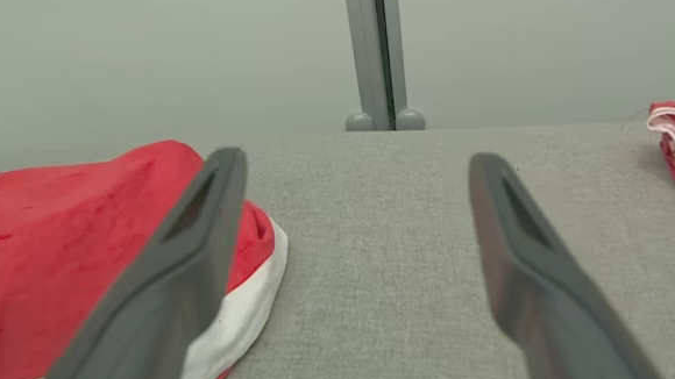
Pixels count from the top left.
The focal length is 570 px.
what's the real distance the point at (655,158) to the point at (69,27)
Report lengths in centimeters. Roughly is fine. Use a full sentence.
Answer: Going straight from the point at (655,158) to the point at (69,27) covers 76 centimeters.
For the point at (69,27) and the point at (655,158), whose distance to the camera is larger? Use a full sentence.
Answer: When the point at (69,27) and the point at (655,158) are compared by camera distance, the farther is the point at (69,27).
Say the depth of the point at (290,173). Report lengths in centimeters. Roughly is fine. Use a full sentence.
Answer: From the lens, the point at (290,173) is about 43 centimeters away.
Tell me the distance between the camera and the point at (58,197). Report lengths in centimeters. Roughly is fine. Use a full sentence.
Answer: In camera coordinates, the point at (58,197) has a depth of 28 centimeters.
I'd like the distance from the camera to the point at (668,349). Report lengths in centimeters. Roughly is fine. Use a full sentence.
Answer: In camera coordinates, the point at (668,349) has a depth of 25 centimeters.
